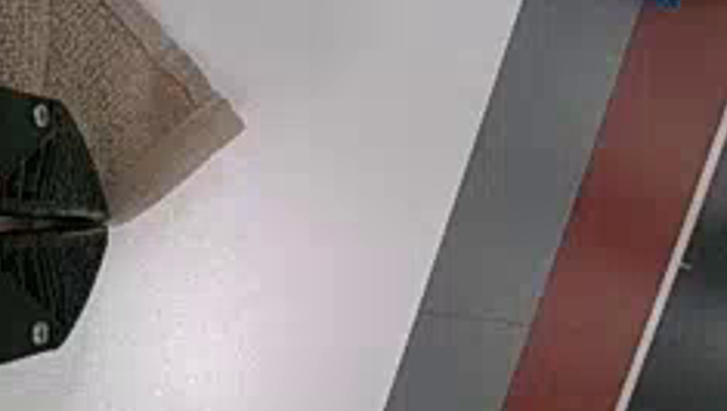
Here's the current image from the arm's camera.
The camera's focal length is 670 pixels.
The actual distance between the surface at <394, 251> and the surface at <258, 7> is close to 0.14m.
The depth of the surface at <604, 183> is 2.10m.
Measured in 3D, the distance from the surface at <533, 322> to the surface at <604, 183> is 0.48m.
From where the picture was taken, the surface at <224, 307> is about 0.27m away.
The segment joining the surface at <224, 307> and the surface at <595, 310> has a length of 2.21m.
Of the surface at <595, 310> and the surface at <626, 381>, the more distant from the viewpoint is the surface at <626, 381>.
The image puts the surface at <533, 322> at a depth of 2.03m.
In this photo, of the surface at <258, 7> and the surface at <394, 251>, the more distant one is the surface at <394, 251>.
